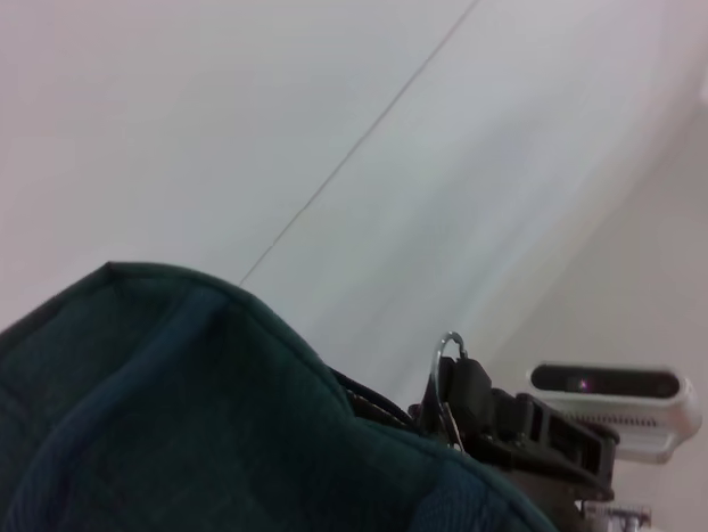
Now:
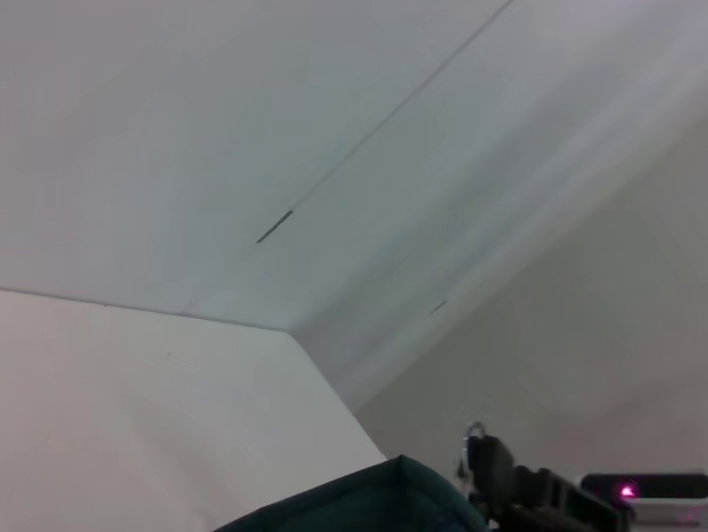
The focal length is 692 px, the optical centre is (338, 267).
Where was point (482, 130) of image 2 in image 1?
[389, 225]
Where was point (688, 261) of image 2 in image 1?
[613, 357]
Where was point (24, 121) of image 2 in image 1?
[0, 193]
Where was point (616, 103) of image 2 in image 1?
[506, 207]
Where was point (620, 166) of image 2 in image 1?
[531, 274]
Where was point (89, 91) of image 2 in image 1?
[52, 169]
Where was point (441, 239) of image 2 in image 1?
[375, 340]
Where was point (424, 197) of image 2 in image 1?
[350, 291]
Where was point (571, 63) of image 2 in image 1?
[454, 166]
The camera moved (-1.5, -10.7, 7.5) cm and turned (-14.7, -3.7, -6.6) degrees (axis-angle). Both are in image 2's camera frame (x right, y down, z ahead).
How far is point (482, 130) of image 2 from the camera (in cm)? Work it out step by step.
Same point in image 1: (389, 225)
Lens distortion: small
With the camera's turn undone = (389, 225) rotated by (14.7, 3.7, 6.6) degrees = (453, 49)
Disparity in y = 49 − 130 = -81 px
Pixels from centre = 49 − 267 = -218 px
Depth = (focal length × move down − pixels from centre × move ahead) ÷ disparity = (692 × (-10.7) − (-218) × 7.5) ÷ (-81) = (-7404.4 − (-1635)) ÷ (-81) = -5769.4 ÷ (-81) = 71.2 cm
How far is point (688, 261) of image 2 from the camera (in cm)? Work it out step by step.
Same point in image 1: (613, 357)
Lens distortion: small
With the camera's turn undone = (613, 357) rotated by (14.7, 3.7, 6.6) degrees = (662, 213)
Disparity in y = 213 − 261 = -48 px
Pixels from centre = 213 − 267 = -54 px
Depth = (focal length × move down − pixels from centre × move ahead) ÷ disparity = (692 × (-10.7) − (-54) × 7.5) ÷ (-48) = (-7404.4 − (-405)) ÷ (-48) = -6999.4 ÷ (-48) = 145.8 cm
